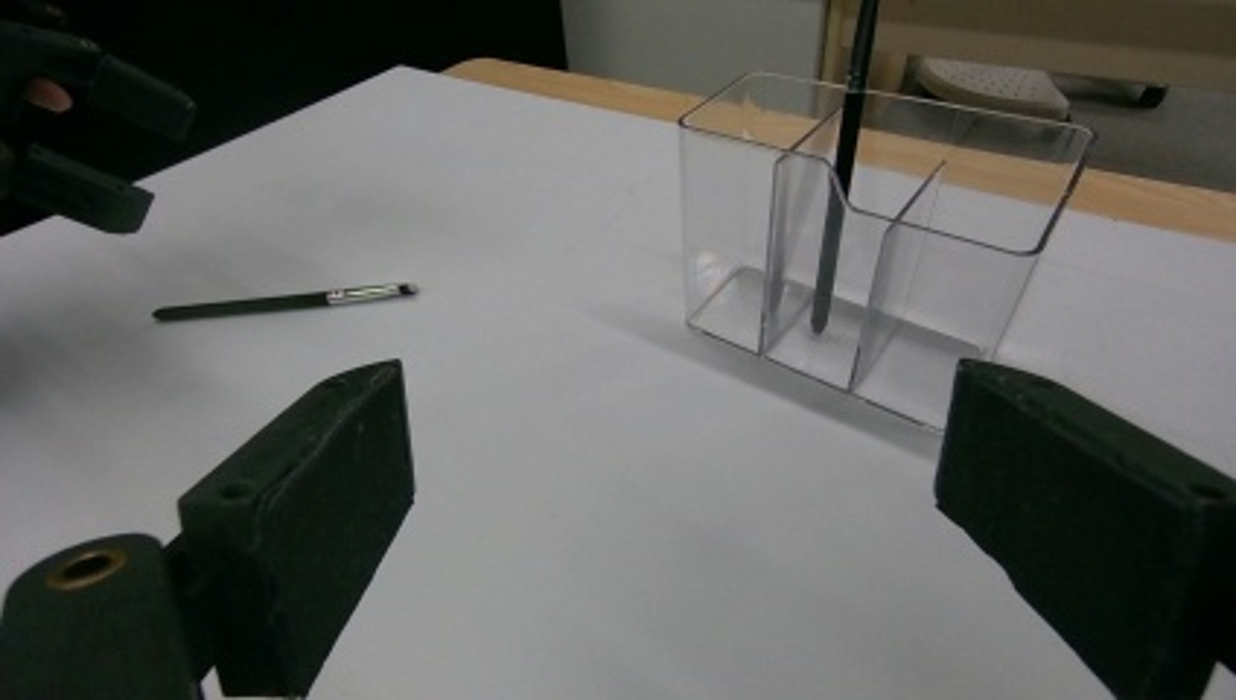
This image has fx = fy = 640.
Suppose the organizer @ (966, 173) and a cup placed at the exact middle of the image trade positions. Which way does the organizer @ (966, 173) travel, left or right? Left
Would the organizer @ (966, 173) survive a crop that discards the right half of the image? No
